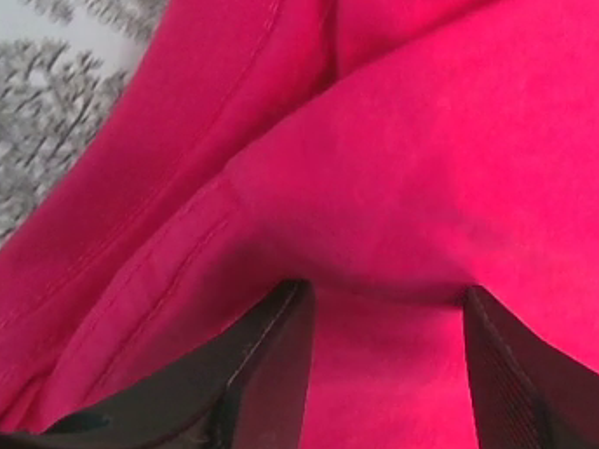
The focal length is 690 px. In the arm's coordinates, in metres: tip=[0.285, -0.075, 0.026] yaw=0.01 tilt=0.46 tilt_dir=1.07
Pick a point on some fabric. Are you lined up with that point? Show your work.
Fabric: pixel (598, 56)
Where the gripper would land: (382, 297)
Offset right in the picture ≈ 0.043 m
Offset up in the picture ≈ 0.052 m
Picture right, in the arm's axes = (cos(yaw), sin(yaw)) = (cos(0.01), sin(0.01)) = (1.000, 0.010)
Picture up, in the arm's axes = (-sin(yaw), cos(yaw)) = (-0.010, 1.000)
Move = offset right × picture right + offset up × picture up = 0.043 × (1.000, 0.010) + 0.052 × (-0.010, 1.000) = (0.042, 0.052) m
New position = tip + move = (0.285, -0.075) + (0.042, 0.052) = (0.327, -0.023) m
Length of the move = √(0.042² + 0.052²) = 0.067 m
Lined up (within 0.02 m)? 0.067 ≥ 0.02, so no
